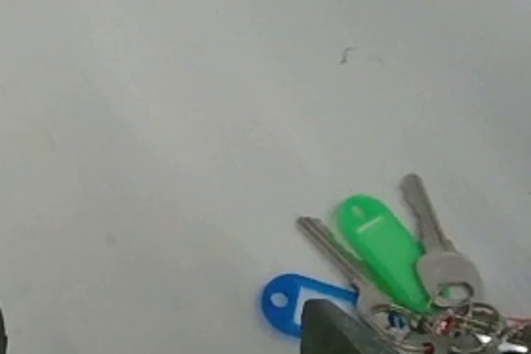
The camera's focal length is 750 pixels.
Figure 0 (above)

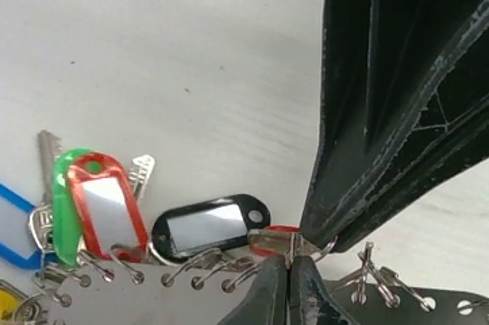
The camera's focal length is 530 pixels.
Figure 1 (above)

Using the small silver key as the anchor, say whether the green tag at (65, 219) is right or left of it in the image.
Left.
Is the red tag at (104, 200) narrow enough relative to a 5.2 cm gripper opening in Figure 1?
Yes.
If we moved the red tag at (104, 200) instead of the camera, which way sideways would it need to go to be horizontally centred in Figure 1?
Right.
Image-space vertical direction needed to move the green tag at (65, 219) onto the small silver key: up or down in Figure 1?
Up.
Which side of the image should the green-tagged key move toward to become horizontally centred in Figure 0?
Left.
